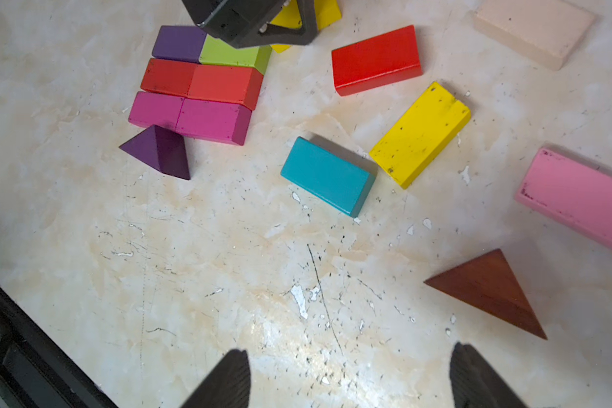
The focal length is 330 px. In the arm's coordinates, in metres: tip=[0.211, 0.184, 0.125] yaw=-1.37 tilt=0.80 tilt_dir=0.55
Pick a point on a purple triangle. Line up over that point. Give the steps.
Purple triangle: at (156, 145)
Spot straight below the gripper: (413, 321)
Offset right in the picture ≈ -0.189 m
Offset up in the picture ≈ 0.117 m
Picture right, in the arm's axes = (cos(yaw), sin(yaw)) = (cos(-1.37), sin(-1.37)) = (0.199, -0.980)
Picture up, in the arm's axes = (-sin(yaw), cos(yaw)) = (0.980, 0.199)
Move = offset right × picture right + offset up × picture up = -0.189 × (0.199, -0.980) + 0.117 × (0.980, 0.199) = (0.077, 0.209) m
Target = tip + move = (0.211, 0.184) + (0.077, 0.209) = (0.288, 0.393) m
Distance to move = √(0.077² + 0.209²) = 0.223 m
Lined up to begin with (within 0.02 m)? 0.223 ≥ 0.02, so no
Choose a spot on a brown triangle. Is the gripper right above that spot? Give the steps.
Brown triangle: at (481, 281)
Spot straight below the gripper: (413, 321)
Offset right in the picture ≈ 0.040 m
Offset up in the picture ≈ 0.022 m
Picture right, in the arm's axes = (cos(yaw), sin(yaw)) = (cos(-1.37), sin(-1.37)) = (0.199, -0.980)
Picture up, in the arm's axes = (-sin(yaw), cos(yaw)) = (0.980, 0.199)
Move = offset right × picture right + offset up × picture up = 0.040 × (0.199, -0.980) + 0.022 × (0.980, 0.199) = (0.030, -0.035) m
Target = tip + move = (0.211, 0.184) + (0.030, -0.035) = (0.241, 0.149) m
Distance to move = √(0.030² + (-0.035)²) = 0.046 m
Lined up (within 0.02 m)? 0.046 ≥ 0.02, so no
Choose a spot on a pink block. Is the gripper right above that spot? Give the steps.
Pink block: at (608, 210)
Spot straight below the gripper: (413, 321)
Offset right in the picture ≈ 0.104 m
Offset up in the picture ≈ 0.054 m
Picture right, in the arm's axes = (cos(yaw), sin(yaw)) = (cos(-1.37), sin(-1.37)) = (0.199, -0.980)
Picture up, in the arm's axes = (-sin(yaw), cos(yaw)) = (0.980, 0.199)
Move = offset right × picture right + offset up × picture up = 0.104 × (0.199, -0.980) + 0.054 × (0.980, 0.199) = (0.074, -0.091) m
Target = tip + move = (0.211, 0.184) + (0.074, -0.091) = (0.285, 0.093) m
Distance to move = √(0.074² + (-0.091)²) = 0.117 m
Lined up (within 0.02 m)? 0.117 ≥ 0.02, so no
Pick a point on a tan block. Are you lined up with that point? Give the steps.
Tan block: at (540, 25)
Spot straight below the gripper: (413, 321)
Offset right in the picture ≈ 0.088 m
Offset up in the picture ≈ 0.161 m
Picture right, in the arm's axes = (cos(yaw), sin(yaw)) = (cos(-1.37), sin(-1.37)) = (0.199, -0.980)
Picture up, in the arm's axes = (-sin(yaw), cos(yaw)) = (0.980, 0.199)
Move = offset right × picture right + offset up × picture up = 0.088 × (0.199, -0.980) + 0.161 × (0.980, 0.199) = (0.175, -0.054) m
Target = tip + move = (0.211, 0.184) + (0.175, -0.054) = (0.386, 0.130) m
Distance to move = √(0.175² + (-0.054)²) = 0.183 m
Lined up (within 0.02 m)? 0.183 ≥ 0.02, so no
